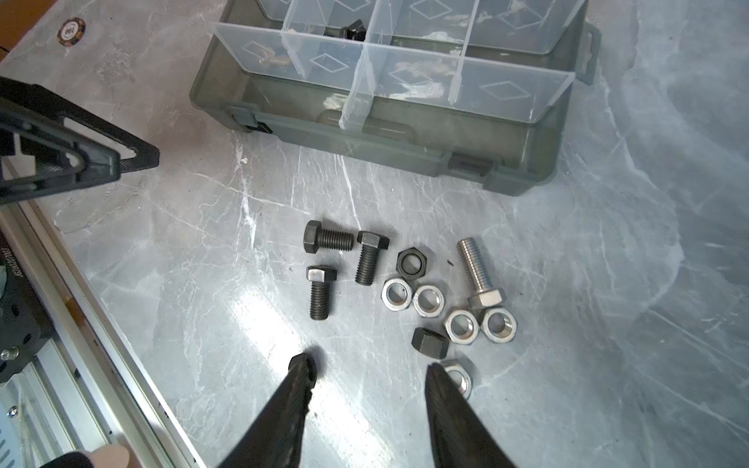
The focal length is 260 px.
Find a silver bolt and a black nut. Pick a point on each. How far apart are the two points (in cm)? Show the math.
Silver bolt: at (487, 296), depth ≈ 18.6 cm
Black nut: at (430, 343), depth ≈ 18.7 cm
Gap across the image ≈ 5.1 cm
Depth gap = 18.7 - 18.6 = 0.1 cm
Total distance = √(gap across the image² + depth gap²) = √(5.1² + 0.1²) = 5.1 cm
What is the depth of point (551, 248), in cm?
20.6
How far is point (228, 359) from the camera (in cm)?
23.4
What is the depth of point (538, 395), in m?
0.190
